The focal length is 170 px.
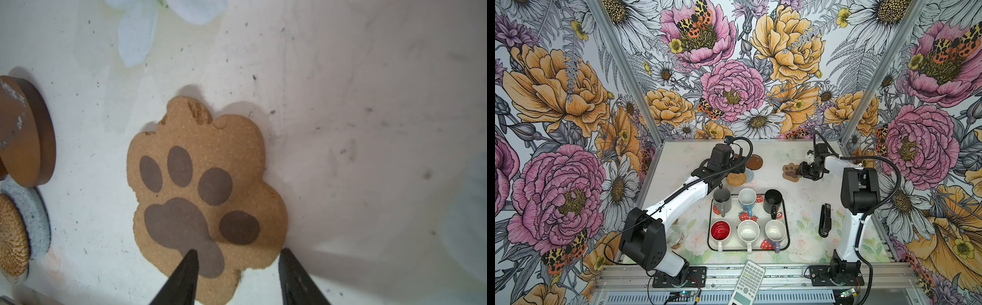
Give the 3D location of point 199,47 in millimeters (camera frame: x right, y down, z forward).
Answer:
(-23, -62, 99)

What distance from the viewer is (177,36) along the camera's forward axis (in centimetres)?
10.3

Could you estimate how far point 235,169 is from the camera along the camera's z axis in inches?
3.66

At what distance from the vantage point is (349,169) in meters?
0.078

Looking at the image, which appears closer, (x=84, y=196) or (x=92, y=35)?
(x=92, y=35)

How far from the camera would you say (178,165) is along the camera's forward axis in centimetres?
10.8

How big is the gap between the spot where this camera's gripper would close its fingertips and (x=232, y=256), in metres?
0.009

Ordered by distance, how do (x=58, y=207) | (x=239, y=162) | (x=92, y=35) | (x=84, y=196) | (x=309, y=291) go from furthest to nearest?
(x=58, y=207), (x=84, y=196), (x=92, y=35), (x=239, y=162), (x=309, y=291)

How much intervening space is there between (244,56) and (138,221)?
5.16 inches

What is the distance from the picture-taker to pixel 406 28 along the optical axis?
0.213 ft

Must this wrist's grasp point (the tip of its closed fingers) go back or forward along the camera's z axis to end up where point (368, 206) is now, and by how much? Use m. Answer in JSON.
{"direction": "back", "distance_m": 0.017}

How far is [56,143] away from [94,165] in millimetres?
62

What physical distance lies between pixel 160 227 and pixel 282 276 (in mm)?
87

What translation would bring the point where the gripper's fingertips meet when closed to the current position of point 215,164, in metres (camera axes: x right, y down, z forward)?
(-0.012, -0.049, 0.003)

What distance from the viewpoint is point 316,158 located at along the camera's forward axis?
0.270 ft

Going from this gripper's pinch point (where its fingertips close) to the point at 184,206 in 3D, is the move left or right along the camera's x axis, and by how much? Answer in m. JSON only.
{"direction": "left", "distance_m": 0.034}

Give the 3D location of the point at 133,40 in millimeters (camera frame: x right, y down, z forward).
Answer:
(-72, -77, 117)

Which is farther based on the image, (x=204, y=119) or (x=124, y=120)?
(x=124, y=120)

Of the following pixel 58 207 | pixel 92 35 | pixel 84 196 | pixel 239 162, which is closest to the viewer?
pixel 239 162

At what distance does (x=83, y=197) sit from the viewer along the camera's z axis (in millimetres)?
166

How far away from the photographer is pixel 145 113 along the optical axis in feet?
0.400

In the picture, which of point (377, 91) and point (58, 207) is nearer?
point (377, 91)

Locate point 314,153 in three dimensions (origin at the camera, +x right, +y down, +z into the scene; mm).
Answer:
(37, -4, 82)

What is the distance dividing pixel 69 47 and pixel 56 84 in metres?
0.039

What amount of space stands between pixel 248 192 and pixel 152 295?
13.4 centimetres

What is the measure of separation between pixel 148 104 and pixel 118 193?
0.078 meters

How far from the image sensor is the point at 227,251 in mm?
103
